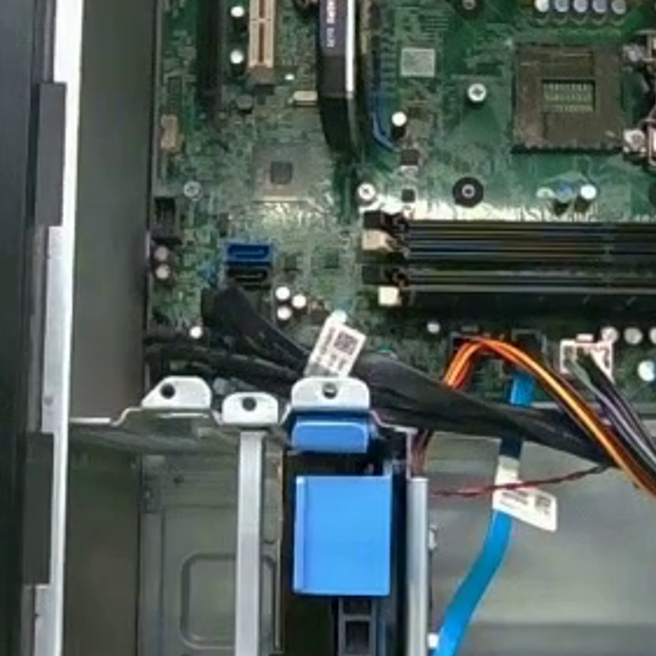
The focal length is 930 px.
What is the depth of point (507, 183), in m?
0.354
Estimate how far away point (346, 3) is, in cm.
28.6
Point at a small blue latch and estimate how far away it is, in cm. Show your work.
Position in the image: (346, 510)
Edges: (343, 477), (343, 596)
Size in the image = 596 − 477 = 119 px
Real size ≈ 2.6 cm
Depth = focal length × real size ÷ size in the image = 930 × 2.6 ÷ 119 = 20.3 cm
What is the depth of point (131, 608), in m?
0.346
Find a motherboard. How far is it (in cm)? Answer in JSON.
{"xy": [414, 141], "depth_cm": 35.4}
